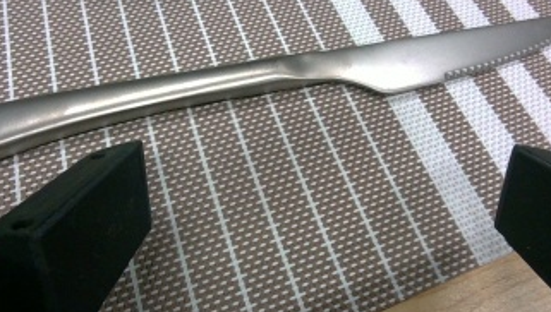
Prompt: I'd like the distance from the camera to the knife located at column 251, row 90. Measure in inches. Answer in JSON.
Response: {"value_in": 4.8}

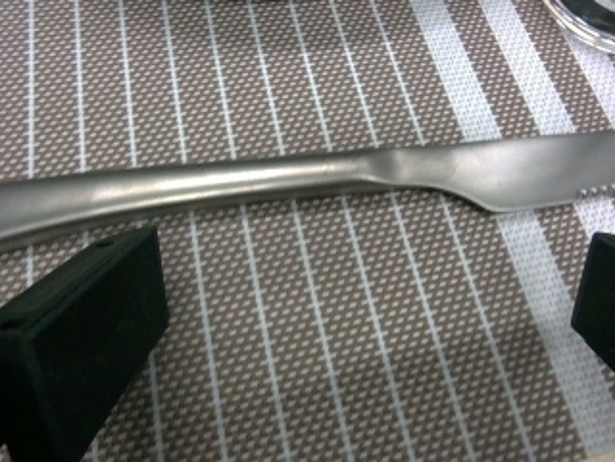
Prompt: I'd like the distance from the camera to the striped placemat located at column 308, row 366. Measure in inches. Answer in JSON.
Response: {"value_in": 3.7}

